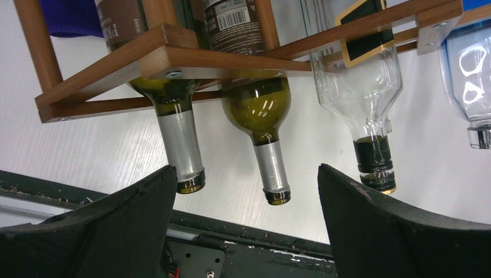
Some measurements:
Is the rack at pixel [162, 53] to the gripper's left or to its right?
left
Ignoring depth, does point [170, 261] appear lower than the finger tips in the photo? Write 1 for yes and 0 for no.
1
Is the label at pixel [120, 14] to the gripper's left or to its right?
left
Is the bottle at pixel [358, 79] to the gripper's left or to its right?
right
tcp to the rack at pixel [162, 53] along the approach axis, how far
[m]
0.01 m
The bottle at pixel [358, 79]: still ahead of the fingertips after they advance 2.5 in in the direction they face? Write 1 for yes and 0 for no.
1
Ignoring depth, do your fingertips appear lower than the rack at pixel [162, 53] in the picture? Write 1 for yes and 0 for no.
1
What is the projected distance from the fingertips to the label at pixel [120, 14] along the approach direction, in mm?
74 mm
